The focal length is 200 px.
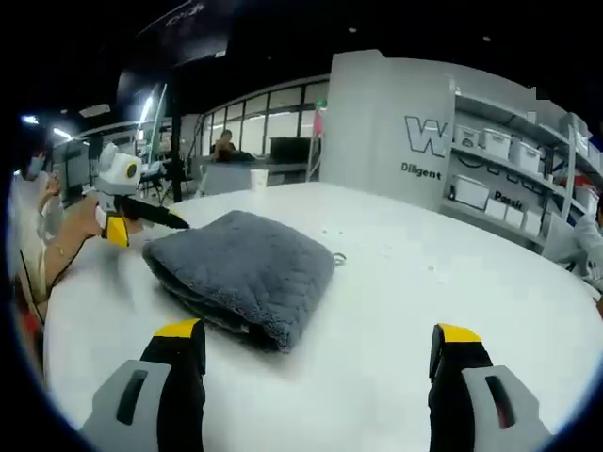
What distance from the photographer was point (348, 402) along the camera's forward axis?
0.364ft

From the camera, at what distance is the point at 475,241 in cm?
49.4

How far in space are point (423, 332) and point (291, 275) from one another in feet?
0.542

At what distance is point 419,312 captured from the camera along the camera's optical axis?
0.215 metres

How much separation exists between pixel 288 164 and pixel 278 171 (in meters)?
0.216

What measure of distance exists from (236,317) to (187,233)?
0.131 m

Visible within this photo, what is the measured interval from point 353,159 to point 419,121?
1.066 meters

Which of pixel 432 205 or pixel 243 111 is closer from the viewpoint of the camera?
pixel 432 205

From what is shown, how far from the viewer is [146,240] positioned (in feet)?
0.998

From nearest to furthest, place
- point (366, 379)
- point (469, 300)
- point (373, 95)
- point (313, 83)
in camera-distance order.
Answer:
1. point (366, 379)
2. point (469, 300)
3. point (373, 95)
4. point (313, 83)

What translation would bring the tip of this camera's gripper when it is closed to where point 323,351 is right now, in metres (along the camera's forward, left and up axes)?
(0.032, 0.001, -0.052)

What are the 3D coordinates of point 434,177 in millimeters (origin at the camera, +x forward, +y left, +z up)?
(2059, -1512, 707)

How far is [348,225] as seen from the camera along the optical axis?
1.598 feet

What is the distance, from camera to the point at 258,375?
0.428 feet

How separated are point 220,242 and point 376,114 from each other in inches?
106.54

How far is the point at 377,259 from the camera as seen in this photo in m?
0.340

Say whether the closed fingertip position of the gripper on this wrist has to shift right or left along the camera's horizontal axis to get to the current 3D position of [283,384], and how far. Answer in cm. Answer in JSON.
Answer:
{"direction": "left", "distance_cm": 3.5}

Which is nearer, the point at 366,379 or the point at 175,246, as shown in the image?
the point at 366,379

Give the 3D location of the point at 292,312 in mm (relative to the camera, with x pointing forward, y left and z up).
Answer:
(159, 17, -65)

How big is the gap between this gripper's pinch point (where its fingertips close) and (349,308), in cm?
10.2

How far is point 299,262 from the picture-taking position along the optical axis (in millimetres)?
220

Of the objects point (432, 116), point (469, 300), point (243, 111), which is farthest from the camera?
point (243, 111)

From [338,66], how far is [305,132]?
154.8 cm

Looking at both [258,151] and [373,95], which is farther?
[258,151]

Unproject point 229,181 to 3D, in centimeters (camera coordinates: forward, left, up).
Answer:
(222.2, 100.9, 65.1)

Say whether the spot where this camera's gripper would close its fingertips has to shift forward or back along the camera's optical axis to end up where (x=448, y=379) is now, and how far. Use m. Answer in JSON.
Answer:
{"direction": "back", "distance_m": 0.075}

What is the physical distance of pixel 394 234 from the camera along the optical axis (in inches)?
18.40
